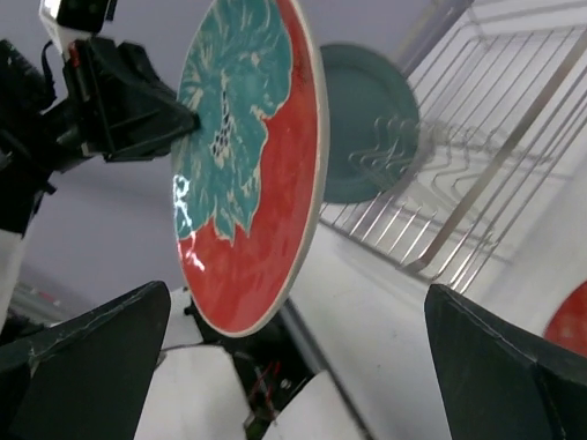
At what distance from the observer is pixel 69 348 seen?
0.092 m

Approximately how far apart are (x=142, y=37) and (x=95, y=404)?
726mm

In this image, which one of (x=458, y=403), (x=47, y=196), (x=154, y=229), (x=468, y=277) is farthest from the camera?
(x=154, y=229)

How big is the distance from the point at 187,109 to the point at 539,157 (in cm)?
37.6

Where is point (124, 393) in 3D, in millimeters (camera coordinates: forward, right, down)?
(115, -43, 44)

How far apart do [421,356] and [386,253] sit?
0.162 m

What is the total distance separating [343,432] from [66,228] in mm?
588

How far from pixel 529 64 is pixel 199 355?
69.6cm

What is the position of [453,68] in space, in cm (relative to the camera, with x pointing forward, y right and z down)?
(72.4, 25.7, -24.3)

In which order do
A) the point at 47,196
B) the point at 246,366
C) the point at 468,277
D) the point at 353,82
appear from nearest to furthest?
the point at 468,277 < the point at 353,82 < the point at 246,366 < the point at 47,196

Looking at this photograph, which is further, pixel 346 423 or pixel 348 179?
pixel 348 179

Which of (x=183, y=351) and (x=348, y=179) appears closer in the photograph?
(x=348, y=179)

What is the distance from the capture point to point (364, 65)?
2.033ft

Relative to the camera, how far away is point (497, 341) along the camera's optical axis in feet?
0.297

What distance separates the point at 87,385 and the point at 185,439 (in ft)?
2.240

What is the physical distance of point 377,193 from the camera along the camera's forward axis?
64.6 centimetres

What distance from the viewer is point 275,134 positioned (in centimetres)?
23.1

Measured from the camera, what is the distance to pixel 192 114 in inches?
13.51

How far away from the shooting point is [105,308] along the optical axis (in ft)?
0.381

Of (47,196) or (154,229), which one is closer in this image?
(47,196)

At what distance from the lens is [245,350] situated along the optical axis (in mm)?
617

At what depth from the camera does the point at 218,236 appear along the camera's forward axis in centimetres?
30.2

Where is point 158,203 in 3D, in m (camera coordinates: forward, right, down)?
(0.826, -0.241, -0.029)
